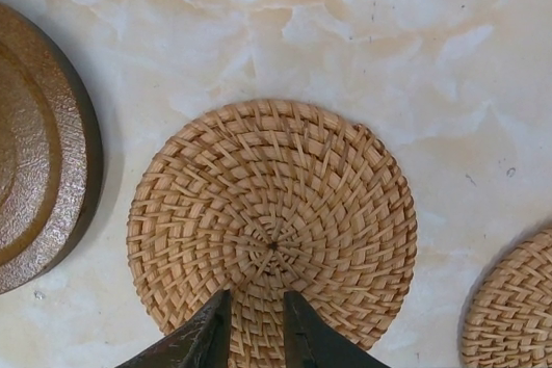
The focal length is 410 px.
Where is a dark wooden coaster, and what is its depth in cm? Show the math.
Location: (19, 152)
Edges: (18, 15), (18, 286)
Size in the image = 286 - 15 = 271 px
True size ≈ 9.2 cm
Depth = focal length * true size / size in the image = 410 * 9.2 / 271 = 13.9 cm
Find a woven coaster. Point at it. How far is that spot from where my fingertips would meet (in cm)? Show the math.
Where the fingertips would meet: at (256, 294), depth ≈ 14.9 cm
Woven coaster: at (270, 199), depth ≈ 14.6 cm
Forward = object depth - fingertip depth = 14.6 - 14.9 = -0.3 cm
Right of the fingertips ≈ 0.5 cm
Down from the fingertips ≈ -3.5 cm
Straight-line distance = sqrt(forward^2 + right^2 + down^2) = sqrt((-0.3)^2 + 0.5^2 + (-3.5)^2) = 3.5 cm
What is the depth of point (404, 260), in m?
0.150
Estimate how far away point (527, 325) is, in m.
0.154
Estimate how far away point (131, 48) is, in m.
0.140
